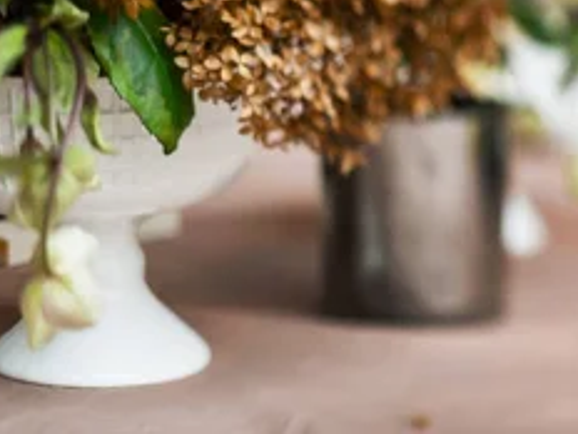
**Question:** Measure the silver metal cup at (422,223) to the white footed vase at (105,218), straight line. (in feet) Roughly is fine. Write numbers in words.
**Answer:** One foot.

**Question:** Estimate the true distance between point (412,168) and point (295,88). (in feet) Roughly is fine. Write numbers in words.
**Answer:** One foot.

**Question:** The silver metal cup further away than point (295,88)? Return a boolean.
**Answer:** True

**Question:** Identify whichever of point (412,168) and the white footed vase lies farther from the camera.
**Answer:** Point (412,168).

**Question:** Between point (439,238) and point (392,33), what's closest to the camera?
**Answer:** Point (392,33).

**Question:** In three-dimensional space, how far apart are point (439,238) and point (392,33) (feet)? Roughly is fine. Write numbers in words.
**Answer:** One foot.

